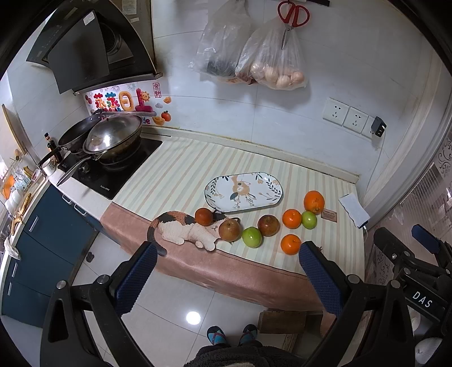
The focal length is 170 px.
What's nearer the camera in this picture, the oval floral plate @ [236, 192] or the green apple @ [251, 236]? Answer in a sentence.
=> That would be the green apple.
dist the orange @ [291, 242] to the green apple @ [251, 236] in cm? Answer in a sentence.
=> It's about 11.7 centimeters.
how long the oval floral plate @ [236, 192] in real life
Use cm. Tell me briefly.
=> around 27.7 centimeters
What's the distance from my viewpoint to the orange @ [291, 242] in cm? Answer in a sentence.
=> That's 46.1 centimeters.
